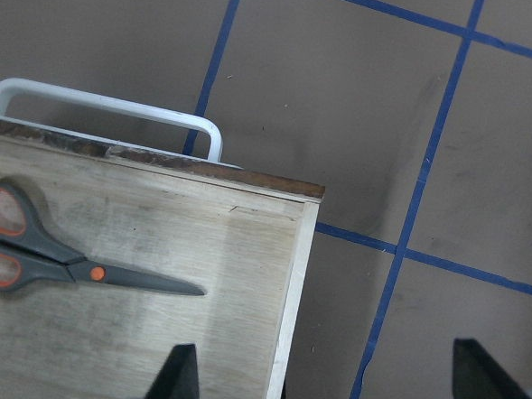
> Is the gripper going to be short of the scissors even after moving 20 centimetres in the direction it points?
No
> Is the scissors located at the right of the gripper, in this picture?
No
